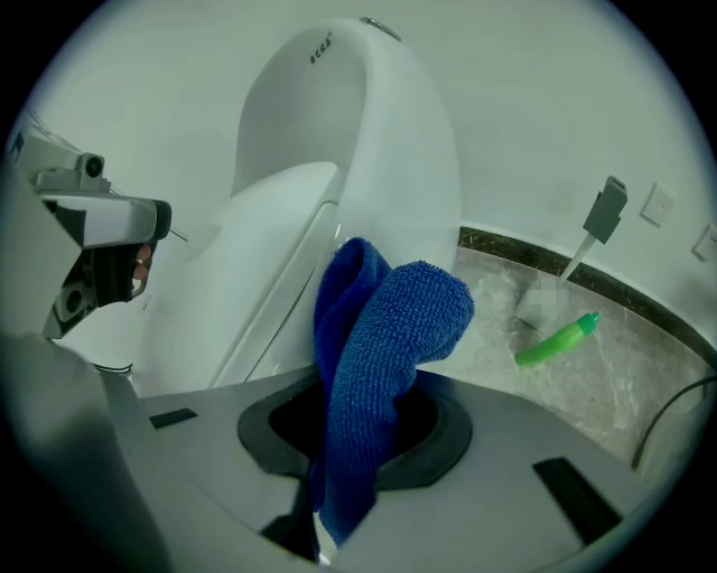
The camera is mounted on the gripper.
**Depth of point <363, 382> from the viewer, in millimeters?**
It's 62 millimeters away.

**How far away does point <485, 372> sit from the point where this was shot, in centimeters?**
Estimated at 34.2 centimeters.

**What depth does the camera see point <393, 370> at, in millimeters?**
It's about 61 millimeters away.

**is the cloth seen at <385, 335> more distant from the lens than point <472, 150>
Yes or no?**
no

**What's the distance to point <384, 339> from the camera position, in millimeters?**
Its depth is about 66 millimeters.

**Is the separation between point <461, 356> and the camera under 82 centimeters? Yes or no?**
yes

